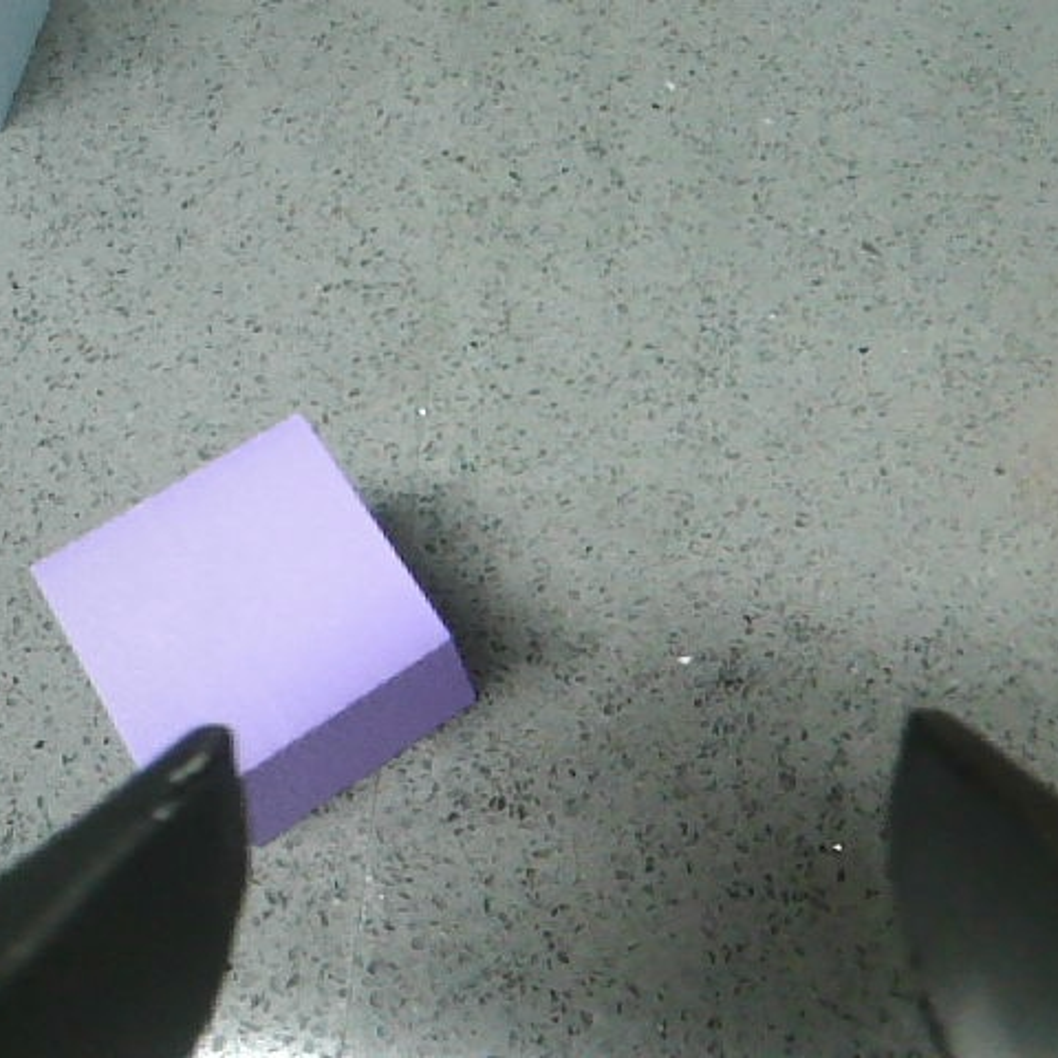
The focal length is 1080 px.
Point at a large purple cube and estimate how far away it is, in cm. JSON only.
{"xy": [250, 605], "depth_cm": 21.2}
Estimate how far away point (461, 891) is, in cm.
24.8
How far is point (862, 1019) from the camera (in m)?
0.239
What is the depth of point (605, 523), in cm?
28.1
